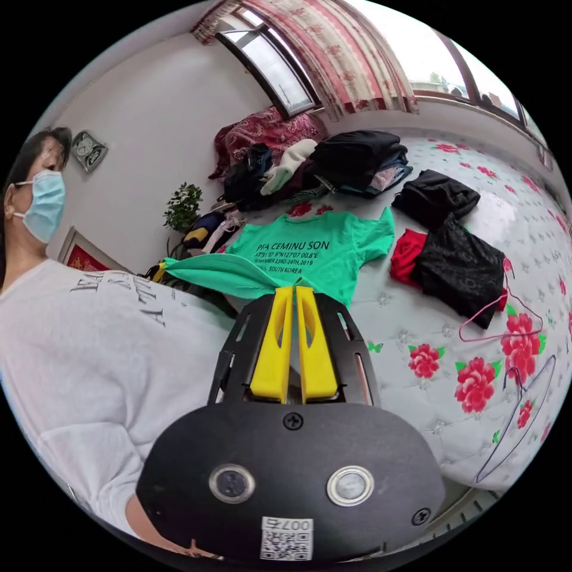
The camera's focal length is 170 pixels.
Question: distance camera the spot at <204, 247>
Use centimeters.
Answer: 92.0

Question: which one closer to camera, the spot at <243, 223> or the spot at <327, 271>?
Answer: spot at <327, 271>

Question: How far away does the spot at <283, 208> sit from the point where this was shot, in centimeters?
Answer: 87.5

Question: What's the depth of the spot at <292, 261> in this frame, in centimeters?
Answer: 60.9

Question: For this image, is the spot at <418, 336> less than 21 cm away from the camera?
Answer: No

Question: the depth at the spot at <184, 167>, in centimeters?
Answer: 118.1

